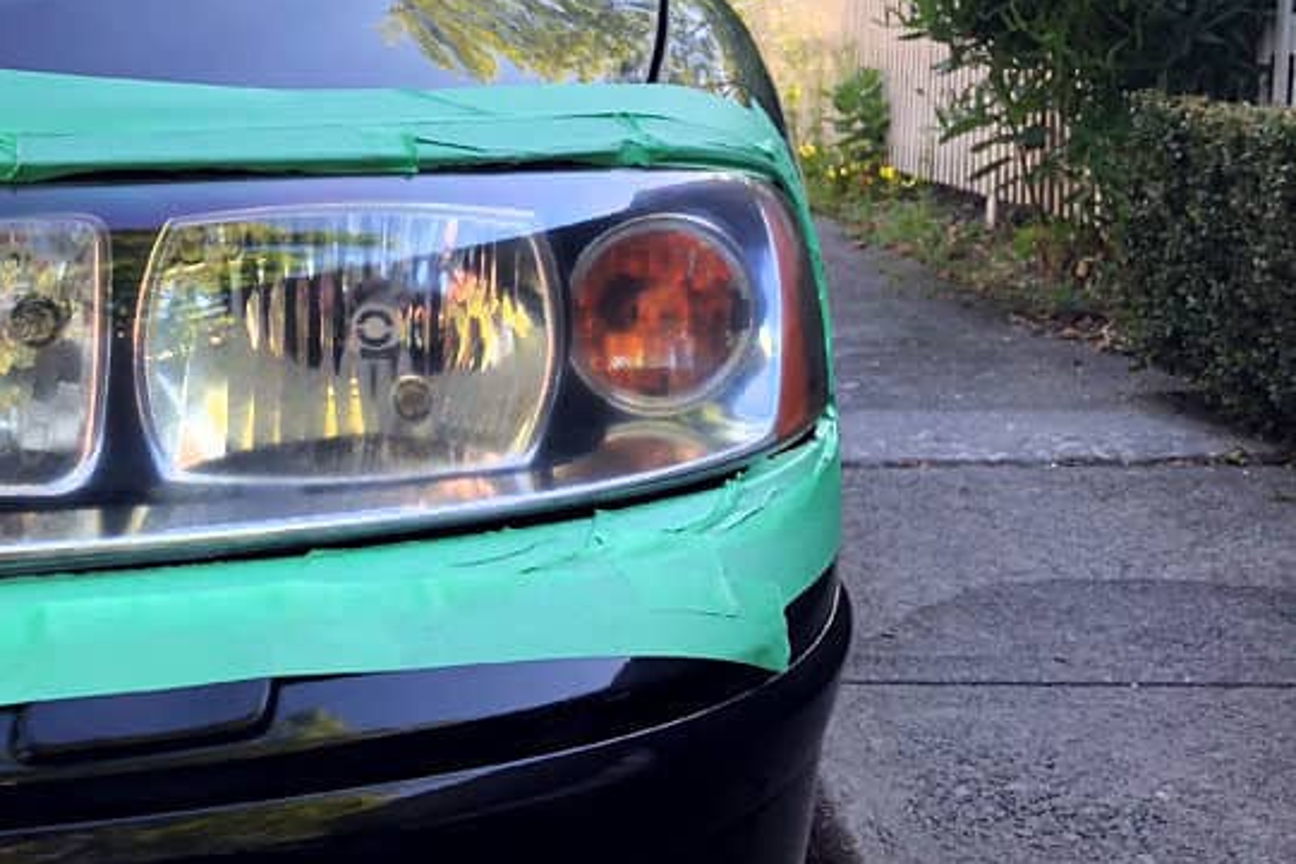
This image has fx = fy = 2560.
the amber turn signal lens @ (657, 314) how wide
0.09 m
Along the viewing direction, how far away is the clear headlight lens @ (245, 374)?
1.25 m
